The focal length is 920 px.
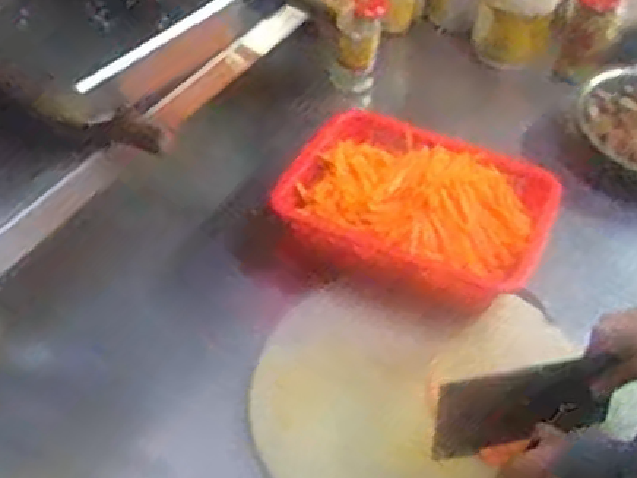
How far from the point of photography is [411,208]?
3.367 ft

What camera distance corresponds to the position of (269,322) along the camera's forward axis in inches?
41.39

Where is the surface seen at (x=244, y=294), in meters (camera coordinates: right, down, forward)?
(-0.084, 0.063, 1.054)

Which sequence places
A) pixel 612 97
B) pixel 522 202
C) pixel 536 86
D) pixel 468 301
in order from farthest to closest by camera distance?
1. pixel 536 86
2. pixel 612 97
3. pixel 522 202
4. pixel 468 301

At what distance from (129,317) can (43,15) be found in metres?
0.327

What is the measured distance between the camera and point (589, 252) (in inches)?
45.72

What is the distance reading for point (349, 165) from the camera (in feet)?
3.511

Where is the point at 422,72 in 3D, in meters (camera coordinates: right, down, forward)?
(0.176, -0.280, 1.539)

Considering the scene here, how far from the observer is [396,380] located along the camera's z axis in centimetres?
103.9

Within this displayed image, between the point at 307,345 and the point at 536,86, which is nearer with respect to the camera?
the point at 307,345

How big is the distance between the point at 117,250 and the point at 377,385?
32.8cm

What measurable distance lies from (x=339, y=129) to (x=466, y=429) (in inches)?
15.99

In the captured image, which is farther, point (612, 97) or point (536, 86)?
point (536, 86)

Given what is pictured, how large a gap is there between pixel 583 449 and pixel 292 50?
64.0 cm

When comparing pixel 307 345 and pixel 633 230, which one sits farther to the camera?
pixel 633 230

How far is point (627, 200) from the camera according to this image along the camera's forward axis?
1.188 metres

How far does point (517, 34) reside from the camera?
1.452 m

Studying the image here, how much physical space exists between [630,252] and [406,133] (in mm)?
329

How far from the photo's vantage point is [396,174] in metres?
1.061

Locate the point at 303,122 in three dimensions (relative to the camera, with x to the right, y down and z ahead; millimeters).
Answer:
(-21, -161, 1270)

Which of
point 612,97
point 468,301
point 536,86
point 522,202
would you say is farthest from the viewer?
point 536,86

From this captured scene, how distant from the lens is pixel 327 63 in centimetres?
124.9

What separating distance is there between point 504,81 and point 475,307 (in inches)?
25.04
